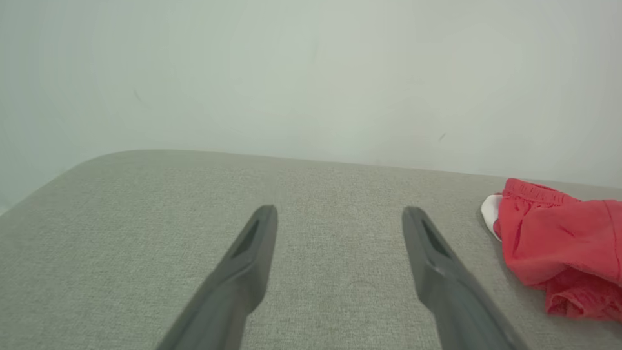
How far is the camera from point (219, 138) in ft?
2.08

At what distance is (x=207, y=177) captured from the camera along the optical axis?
1.271 ft

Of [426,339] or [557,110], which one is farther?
[557,110]

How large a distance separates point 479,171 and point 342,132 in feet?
1.00

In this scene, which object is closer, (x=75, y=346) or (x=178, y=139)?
(x=75, y=346)

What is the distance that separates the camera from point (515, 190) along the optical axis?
1.033ft

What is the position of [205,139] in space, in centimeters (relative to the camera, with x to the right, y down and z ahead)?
(-20.7, -6.9, 63.4)

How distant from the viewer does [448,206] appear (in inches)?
13.66

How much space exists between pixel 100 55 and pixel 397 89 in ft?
1.74

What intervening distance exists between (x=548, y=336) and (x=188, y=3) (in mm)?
641

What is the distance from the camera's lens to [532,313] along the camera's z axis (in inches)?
8.56

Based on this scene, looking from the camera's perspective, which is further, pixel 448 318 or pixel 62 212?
pixel 62 212

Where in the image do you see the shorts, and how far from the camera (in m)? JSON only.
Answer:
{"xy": [605, 264], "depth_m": 0.185}

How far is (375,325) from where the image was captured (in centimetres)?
20.5

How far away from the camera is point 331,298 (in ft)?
0.73

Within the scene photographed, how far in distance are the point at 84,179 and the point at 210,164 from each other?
0.483ft

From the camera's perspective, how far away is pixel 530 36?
1.779 feet

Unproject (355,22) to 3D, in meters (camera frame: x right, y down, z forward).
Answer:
(0.076, -0.255, 0.546)
